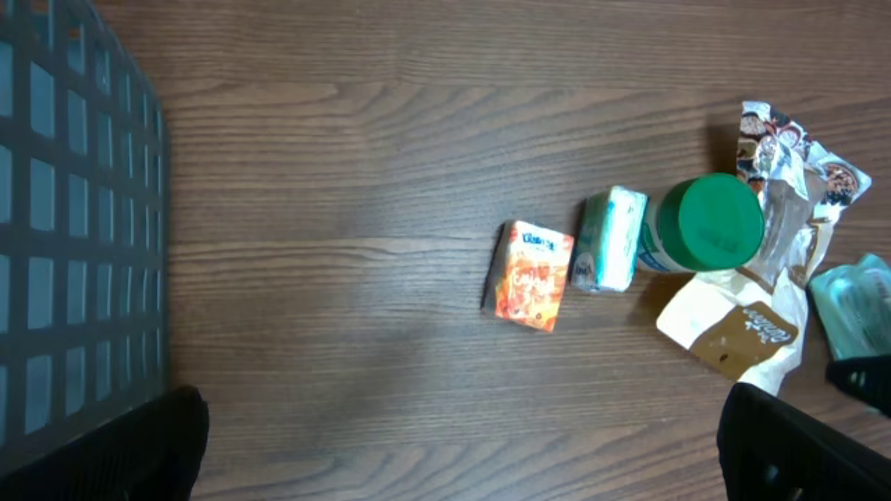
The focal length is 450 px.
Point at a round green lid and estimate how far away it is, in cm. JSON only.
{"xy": [710, 210], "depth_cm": 30.0}
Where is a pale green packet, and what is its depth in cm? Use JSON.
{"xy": [852, 290], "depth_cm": 38.3}
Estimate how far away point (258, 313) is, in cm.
33.2
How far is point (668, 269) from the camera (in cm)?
33.1
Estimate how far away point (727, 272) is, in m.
0.339
